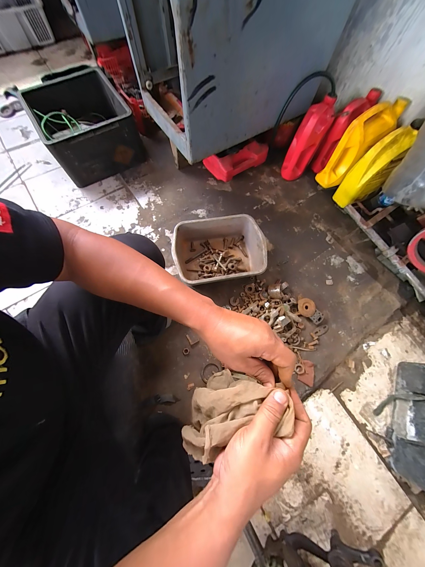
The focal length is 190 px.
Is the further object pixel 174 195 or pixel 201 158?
pixel 174 195

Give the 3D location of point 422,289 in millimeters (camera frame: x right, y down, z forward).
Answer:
(736, 20, 675)

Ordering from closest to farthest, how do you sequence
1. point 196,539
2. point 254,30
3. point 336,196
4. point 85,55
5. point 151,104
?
1. point 196,539
2. point 254,30
3. point 151,104
4. point 336,196
5. point 85,55

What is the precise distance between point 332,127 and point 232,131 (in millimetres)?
405

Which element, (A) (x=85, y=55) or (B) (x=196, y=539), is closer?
(B) (x=196, y=539)

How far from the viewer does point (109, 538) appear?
0.251 m

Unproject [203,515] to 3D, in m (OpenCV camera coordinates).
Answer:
(-0.009, 0.229, 0.190)

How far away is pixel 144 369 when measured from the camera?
2.180 feet

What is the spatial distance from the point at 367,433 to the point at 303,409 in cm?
67.4

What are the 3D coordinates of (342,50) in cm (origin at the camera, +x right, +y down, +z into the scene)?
(47.1, -84.6, 69.9)

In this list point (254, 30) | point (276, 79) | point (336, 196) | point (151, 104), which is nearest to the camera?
point (254, 30)

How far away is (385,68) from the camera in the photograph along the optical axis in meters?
0.646

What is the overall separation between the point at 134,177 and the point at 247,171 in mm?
548

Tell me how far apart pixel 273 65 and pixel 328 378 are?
1.034 metres

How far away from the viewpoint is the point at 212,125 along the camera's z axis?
0.642 m

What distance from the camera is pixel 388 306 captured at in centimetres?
74.1

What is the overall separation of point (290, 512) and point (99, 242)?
0.886 meters

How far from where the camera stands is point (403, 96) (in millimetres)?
659

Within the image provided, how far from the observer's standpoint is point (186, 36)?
16.98 inches

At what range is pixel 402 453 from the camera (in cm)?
58.7

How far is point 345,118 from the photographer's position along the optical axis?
707mm

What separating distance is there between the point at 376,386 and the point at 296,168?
0.932 metres

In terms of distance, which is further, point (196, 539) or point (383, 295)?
point (383, 295)
